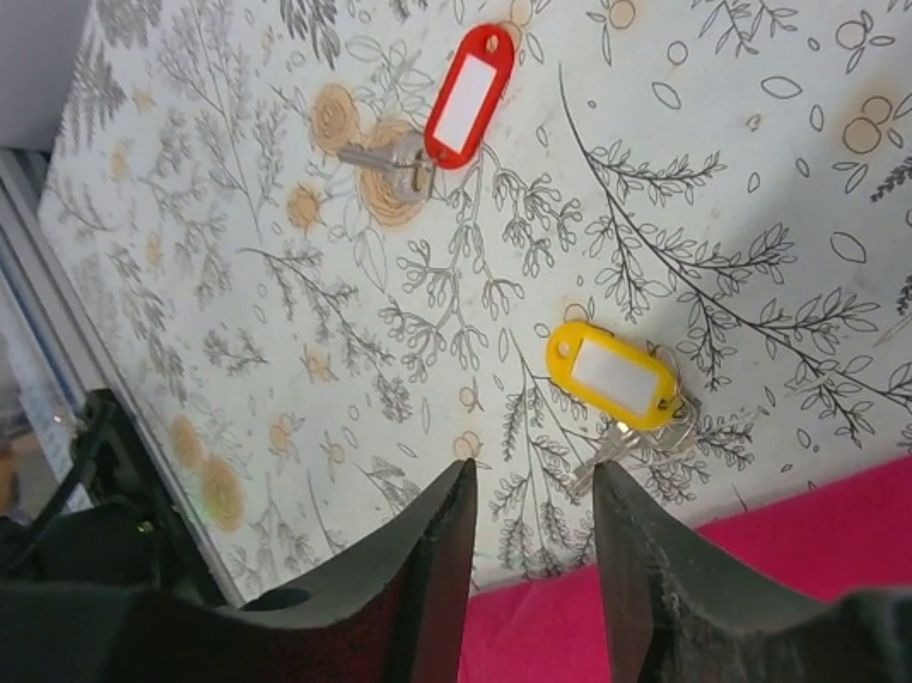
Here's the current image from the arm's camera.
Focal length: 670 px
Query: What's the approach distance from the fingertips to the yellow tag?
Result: 5.4 cm.
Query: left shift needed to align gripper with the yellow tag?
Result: No.
